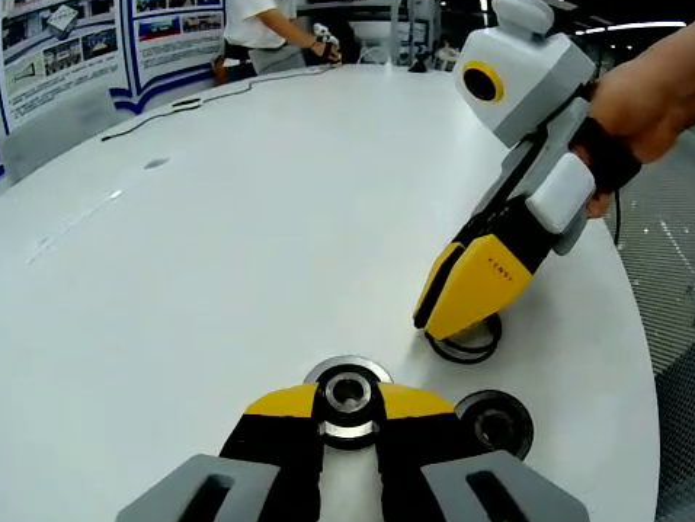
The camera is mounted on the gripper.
Between the metal wheel seen at [349, 396] and the spot at pixel [319, 117], the one closer to the camera is the metal wheel seen at [349, 396].
Between the spot at pixel [156, 351] and the spot at pixel [162, 151], the one closer to the camera is the spot at pixel [156, 351].
Between the spot at pixel [479, 140] and the spot at pixel [242, 268], the one closer to the camera is the spot at pixel [242, 268].
Between the spot at pixel [381, 313] and the spot at pixel [150, 28], the one closer to the camera is the spot at pixel [381, 313].
Measured in 3D, the distance from the metal wheel seen at [349, 396] to the spot at pixel [156, 351] is 12.0 cm.
Going straight from the spot at pixel [242, 268] to the spot at pixel [381, 313] covers 10.4 cm.
